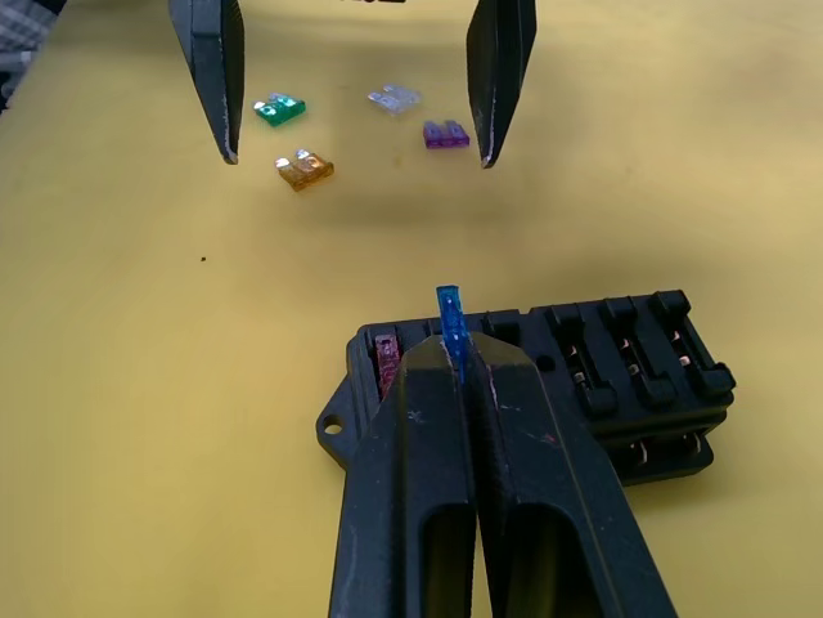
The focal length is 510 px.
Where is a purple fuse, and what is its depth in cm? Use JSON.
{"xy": [439, 135], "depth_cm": 21.8}
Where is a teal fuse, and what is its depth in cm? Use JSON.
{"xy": [280, 108], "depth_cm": 21.8}
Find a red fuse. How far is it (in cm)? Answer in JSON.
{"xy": [387, 346], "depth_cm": 13.4}
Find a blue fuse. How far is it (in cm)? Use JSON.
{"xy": [455, 335], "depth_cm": 9.6}
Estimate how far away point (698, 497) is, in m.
0.139
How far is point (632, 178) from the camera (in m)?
0.220
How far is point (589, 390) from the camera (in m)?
0.125
